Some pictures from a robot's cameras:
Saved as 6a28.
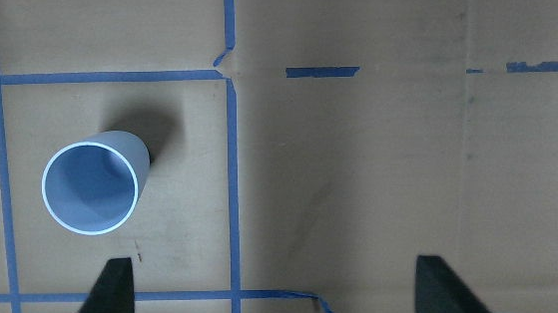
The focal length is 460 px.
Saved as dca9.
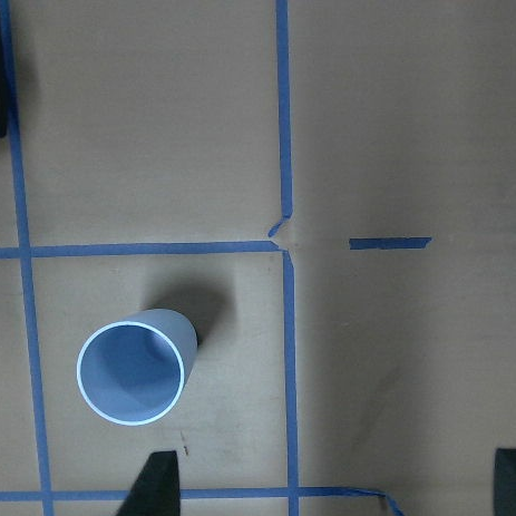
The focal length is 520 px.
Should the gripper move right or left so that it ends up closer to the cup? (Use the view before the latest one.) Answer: left
